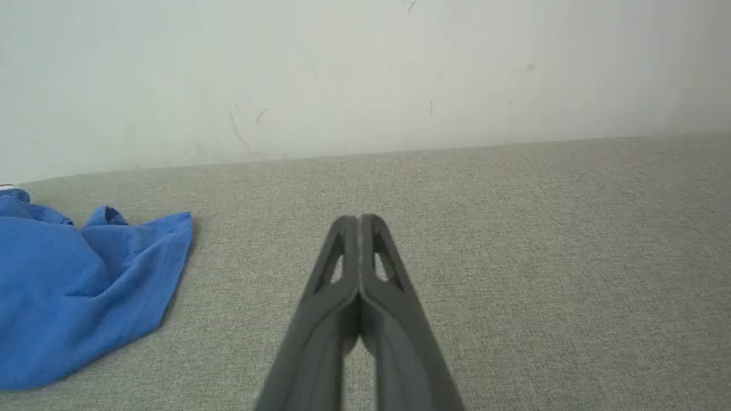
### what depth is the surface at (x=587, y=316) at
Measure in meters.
0.257 meters

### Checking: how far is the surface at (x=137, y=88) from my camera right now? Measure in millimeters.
537 millimeters

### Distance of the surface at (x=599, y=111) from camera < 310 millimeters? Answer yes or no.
no

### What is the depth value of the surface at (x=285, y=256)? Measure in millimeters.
315 millimeters

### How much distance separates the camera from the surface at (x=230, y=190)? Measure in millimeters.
405 millimeters

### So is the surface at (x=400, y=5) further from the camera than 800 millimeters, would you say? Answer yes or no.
no

